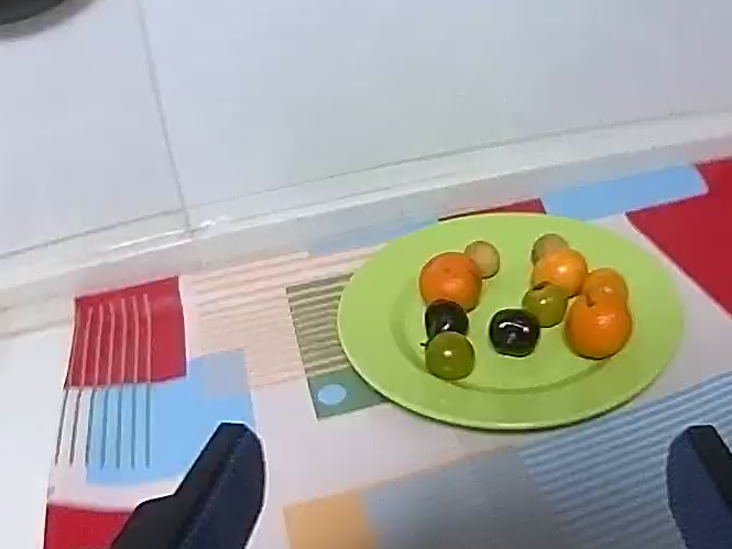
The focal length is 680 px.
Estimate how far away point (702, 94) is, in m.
0.584
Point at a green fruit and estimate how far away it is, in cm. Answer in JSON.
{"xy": [446, 353], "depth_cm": 38.8}
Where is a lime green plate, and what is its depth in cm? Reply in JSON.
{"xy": [549, 387], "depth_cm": 38.3}
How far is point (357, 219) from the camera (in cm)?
51.2
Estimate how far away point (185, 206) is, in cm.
47.4
